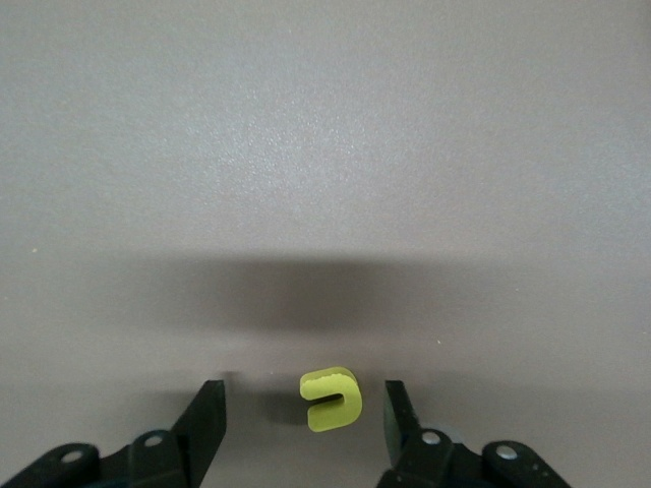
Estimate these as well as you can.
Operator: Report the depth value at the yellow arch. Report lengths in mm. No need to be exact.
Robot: 168 mm
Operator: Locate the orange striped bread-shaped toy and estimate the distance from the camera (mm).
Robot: There isn't an orange striped bread-shaped toy in this view.
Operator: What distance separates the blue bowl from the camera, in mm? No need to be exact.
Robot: I'd need a view that shows the blue bowl, and this one doesn't.
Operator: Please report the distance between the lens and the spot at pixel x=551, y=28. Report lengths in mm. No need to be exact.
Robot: 161 mm
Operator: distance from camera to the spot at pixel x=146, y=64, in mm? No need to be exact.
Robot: 154 mm
